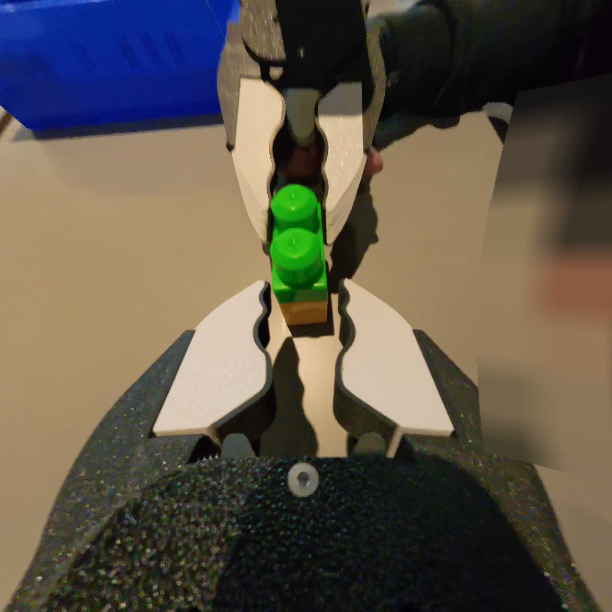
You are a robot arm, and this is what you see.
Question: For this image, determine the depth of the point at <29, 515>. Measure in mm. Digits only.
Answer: 156

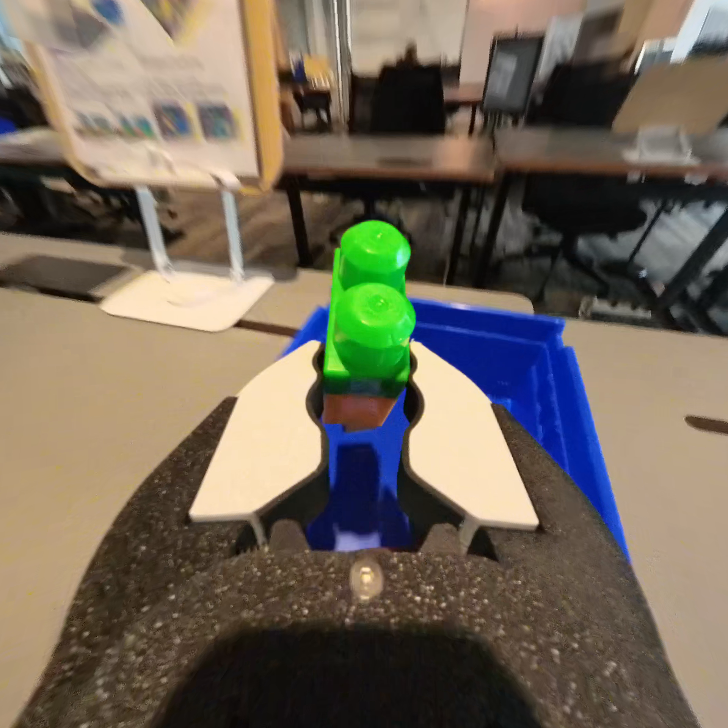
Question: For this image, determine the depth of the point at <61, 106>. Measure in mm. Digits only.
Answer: 402

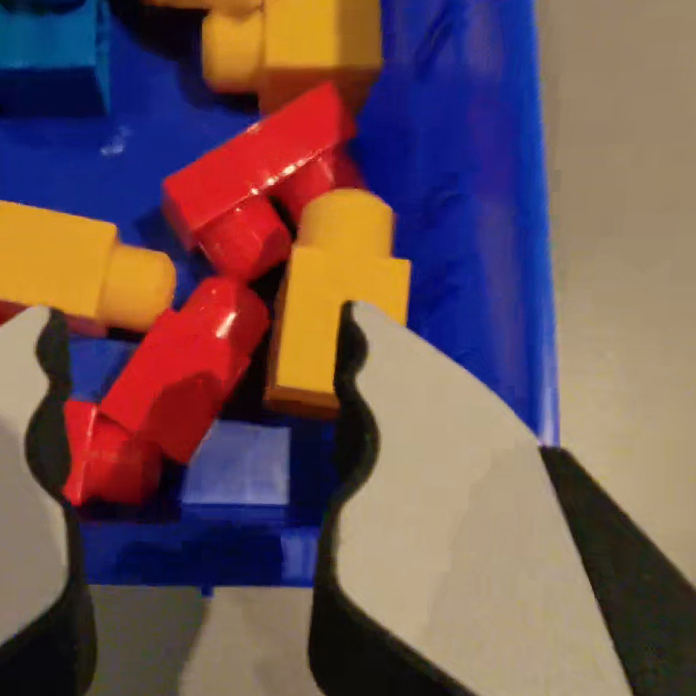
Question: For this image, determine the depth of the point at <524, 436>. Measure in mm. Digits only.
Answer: 103

